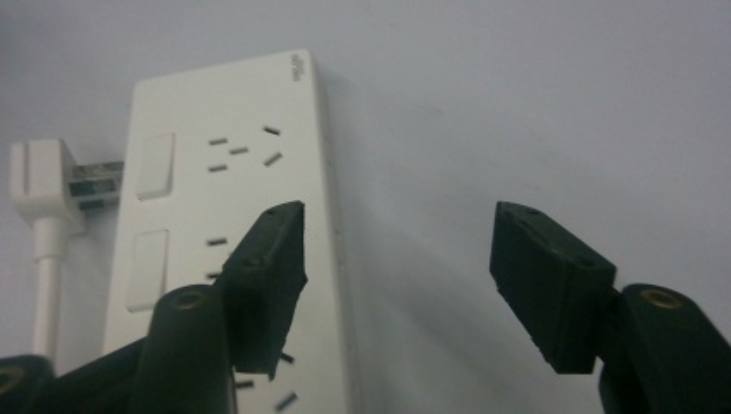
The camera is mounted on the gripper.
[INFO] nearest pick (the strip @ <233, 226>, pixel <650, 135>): The strip @ <233, 226>
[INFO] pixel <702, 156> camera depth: 156 mm
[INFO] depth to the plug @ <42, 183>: 147 mm
